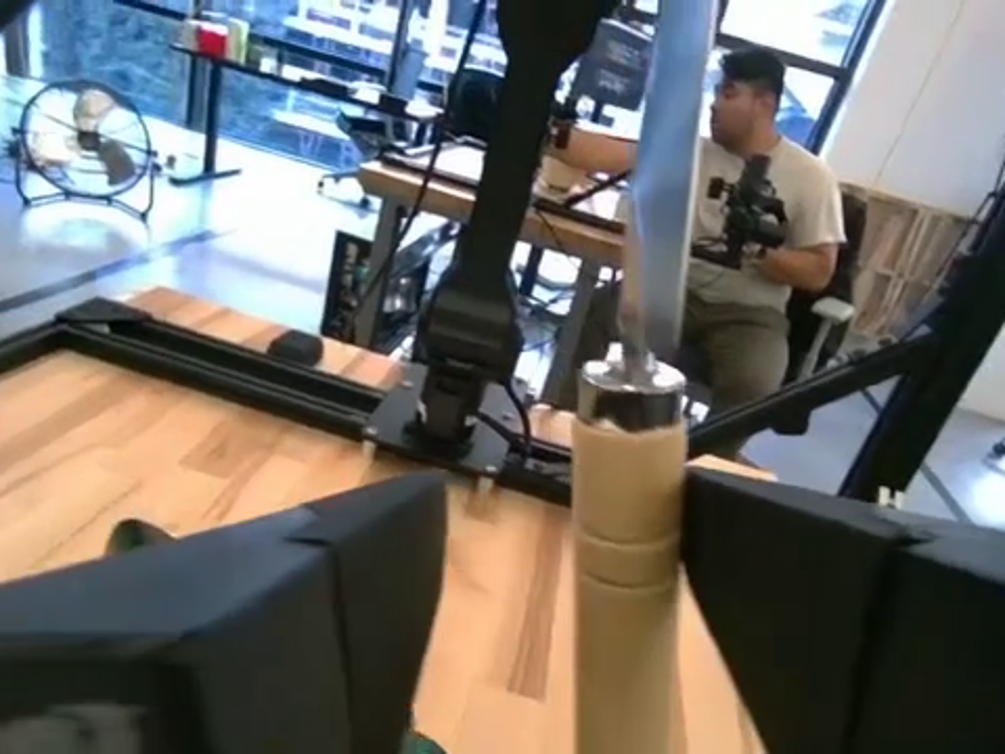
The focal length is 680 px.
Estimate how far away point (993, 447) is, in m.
3.516
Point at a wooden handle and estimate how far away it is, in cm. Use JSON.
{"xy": [627, 461], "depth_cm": 9.6}
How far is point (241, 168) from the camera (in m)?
4.705
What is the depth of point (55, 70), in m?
4.607
